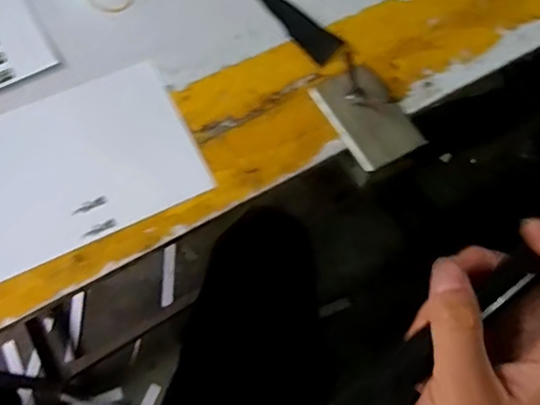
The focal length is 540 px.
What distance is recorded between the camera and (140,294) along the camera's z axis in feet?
3.523

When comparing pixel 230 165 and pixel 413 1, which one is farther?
pixel 413 1

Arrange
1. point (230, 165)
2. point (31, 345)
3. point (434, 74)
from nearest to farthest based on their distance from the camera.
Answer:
1. point (230, 165)
2. point (434, 74)
3. point (31, 345)

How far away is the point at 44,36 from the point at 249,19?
6.82 inches

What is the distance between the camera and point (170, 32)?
0.440m

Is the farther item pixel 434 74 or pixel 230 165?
pixel 434 74

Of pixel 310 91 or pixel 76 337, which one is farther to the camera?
pixel 76 337

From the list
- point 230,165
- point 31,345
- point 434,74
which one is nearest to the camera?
point 230,165

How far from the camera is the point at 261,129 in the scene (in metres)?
0.420

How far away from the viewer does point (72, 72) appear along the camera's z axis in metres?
0.419

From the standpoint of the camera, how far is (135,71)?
1.390ft

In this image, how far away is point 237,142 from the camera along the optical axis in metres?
0.412

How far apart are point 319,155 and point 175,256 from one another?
73.9 centimetres

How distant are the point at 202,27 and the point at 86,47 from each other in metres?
0.099

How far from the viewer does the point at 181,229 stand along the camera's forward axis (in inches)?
15.10

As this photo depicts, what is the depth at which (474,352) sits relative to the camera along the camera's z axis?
0.233 meters

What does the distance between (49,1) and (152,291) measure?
72.1cm

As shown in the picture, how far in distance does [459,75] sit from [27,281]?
0.372 metres

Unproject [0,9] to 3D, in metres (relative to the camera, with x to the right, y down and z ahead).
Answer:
(-0.230, -0.164, 0.432)

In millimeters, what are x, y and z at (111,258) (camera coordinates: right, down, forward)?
(-109, 37, 373)

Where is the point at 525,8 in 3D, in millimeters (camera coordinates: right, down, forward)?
(234, -178, 483)

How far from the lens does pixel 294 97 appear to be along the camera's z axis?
43.0 cm

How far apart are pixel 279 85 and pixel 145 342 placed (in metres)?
0.754
